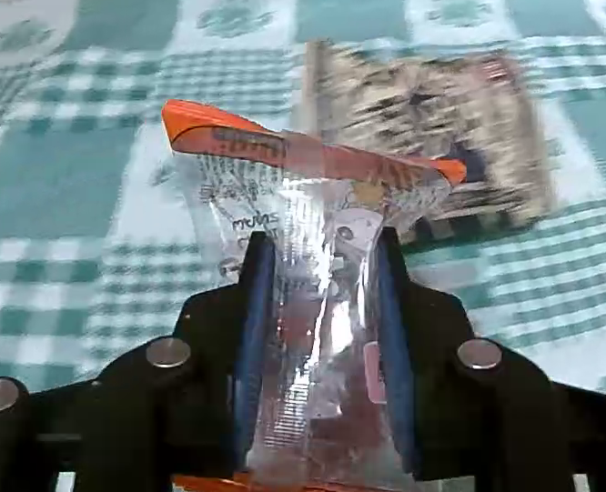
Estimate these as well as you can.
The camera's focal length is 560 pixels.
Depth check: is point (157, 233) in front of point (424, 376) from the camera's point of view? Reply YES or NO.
NO
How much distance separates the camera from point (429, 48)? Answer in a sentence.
Point (429, 48) is at a depth of 33.6 cm.
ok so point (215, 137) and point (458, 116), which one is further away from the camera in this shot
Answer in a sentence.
Seen from the camera, of point (215, 137) and point (458, 116) the further one is point (458, 116).
